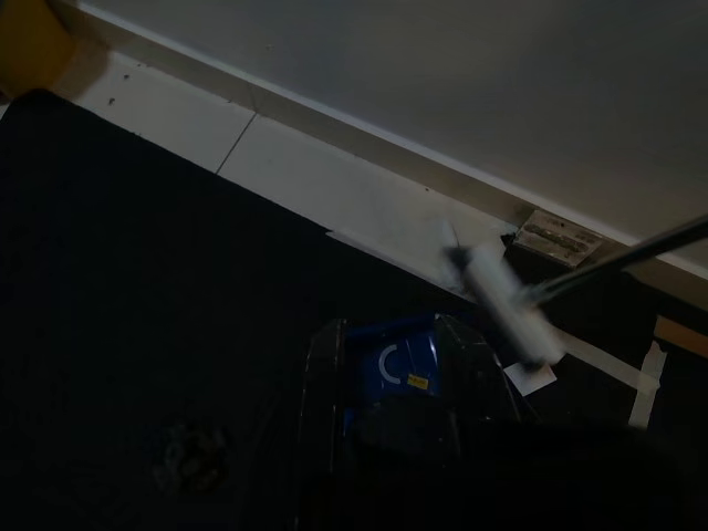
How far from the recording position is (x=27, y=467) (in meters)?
0.671

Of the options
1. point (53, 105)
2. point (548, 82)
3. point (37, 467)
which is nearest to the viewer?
point (548, 82)

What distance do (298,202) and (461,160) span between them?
287mm

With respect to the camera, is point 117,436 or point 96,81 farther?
point 96,81

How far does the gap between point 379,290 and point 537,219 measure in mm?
271

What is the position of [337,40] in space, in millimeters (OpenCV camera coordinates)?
(-27, -294, 593)

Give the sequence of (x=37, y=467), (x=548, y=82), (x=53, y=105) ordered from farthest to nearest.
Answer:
(x=53, y=105) > (x=37, y=467) > (x=548, y=82)

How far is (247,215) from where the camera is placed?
78.6 centimetres

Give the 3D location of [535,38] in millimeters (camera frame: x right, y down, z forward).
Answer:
(182, -231, 460)

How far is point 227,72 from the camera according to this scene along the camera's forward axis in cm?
77.6

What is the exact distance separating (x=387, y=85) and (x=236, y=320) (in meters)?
0.427

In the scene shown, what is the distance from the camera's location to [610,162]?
561 mm

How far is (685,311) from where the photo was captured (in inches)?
28.62

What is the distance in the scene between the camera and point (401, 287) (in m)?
0.746

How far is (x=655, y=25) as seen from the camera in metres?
0.397

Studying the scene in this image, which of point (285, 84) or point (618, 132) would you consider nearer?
point (618, 132)

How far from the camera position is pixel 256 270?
29.75 inches

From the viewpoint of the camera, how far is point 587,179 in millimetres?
607

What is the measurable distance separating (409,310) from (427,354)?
7.7 centimetres

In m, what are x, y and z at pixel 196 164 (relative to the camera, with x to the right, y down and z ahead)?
(-0.294, -0.181, 0.818)

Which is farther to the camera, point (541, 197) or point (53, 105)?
point (53, 105)

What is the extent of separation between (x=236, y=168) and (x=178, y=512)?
55.9cm

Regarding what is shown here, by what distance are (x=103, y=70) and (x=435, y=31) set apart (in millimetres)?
705
